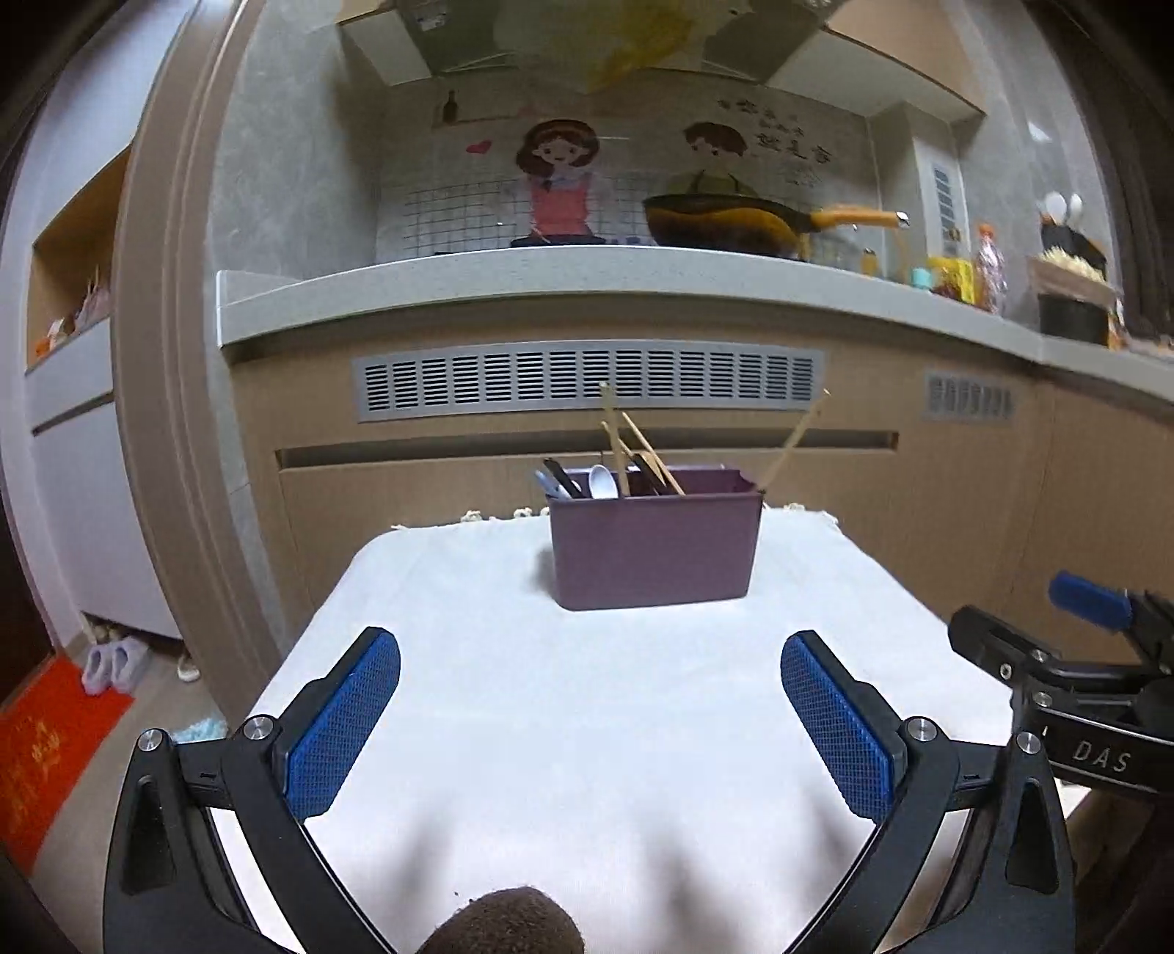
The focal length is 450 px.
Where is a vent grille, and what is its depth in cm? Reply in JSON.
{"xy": [587, 377], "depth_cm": 50.6}
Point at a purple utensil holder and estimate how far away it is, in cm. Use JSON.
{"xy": [652, 548], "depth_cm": 37.3}
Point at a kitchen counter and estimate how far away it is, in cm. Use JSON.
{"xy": [587, 282], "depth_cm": 44.7}
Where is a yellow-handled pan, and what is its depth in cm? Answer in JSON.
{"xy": [725, 220], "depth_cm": 61.3}
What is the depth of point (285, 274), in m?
0.555
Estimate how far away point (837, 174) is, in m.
0.878
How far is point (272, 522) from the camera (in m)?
0.539
